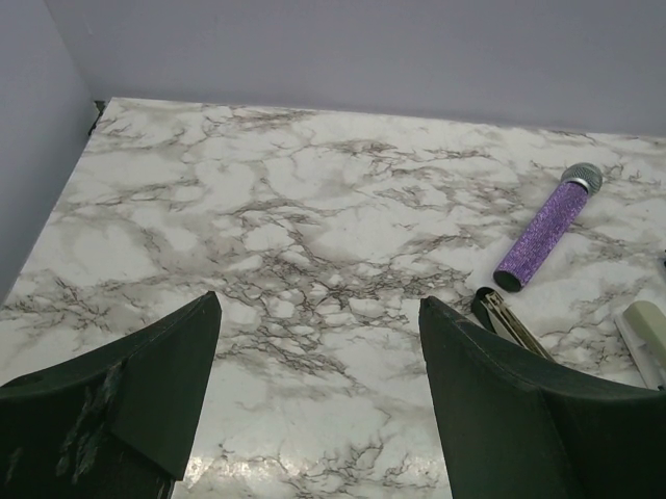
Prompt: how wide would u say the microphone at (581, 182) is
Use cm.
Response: 4.0 cm

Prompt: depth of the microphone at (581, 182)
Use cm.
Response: 53.3 cm

